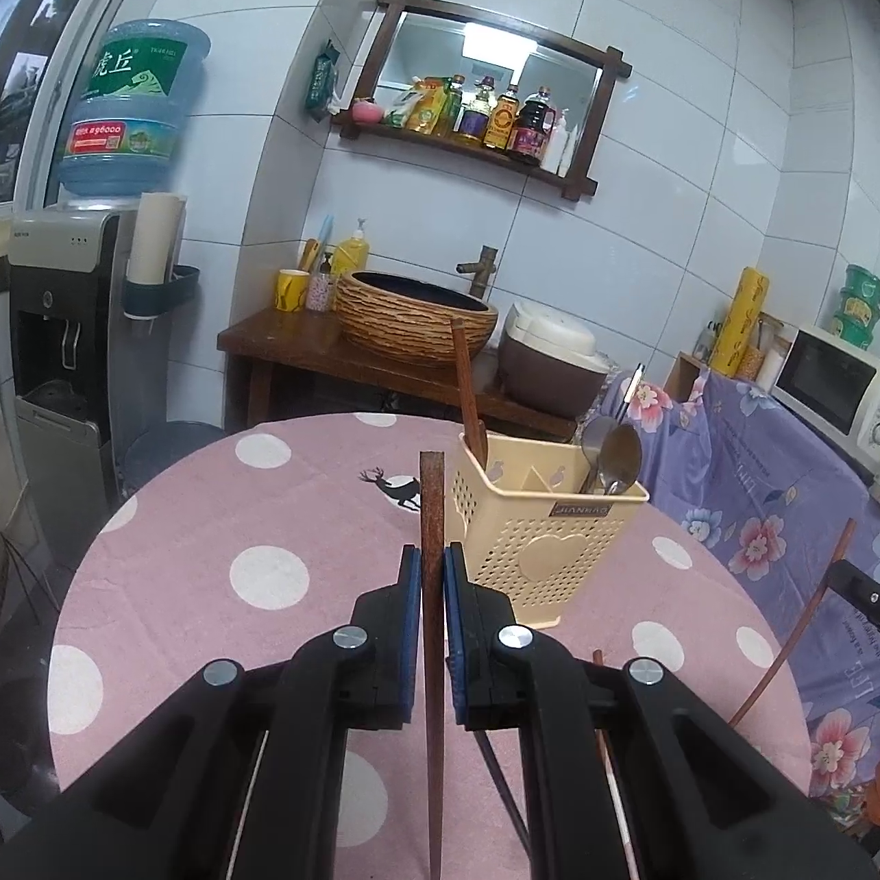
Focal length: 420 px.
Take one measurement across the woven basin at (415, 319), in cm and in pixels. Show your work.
True span: about 35.6 cm
Edge pixels: (332, 302), (487, 341)
Span in pixels = sqrt((487 - 332)^2 + (341 - 302)^2) = 160 px
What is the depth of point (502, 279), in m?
1.172
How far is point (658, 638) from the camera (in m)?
0.365
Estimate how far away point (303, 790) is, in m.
0.039
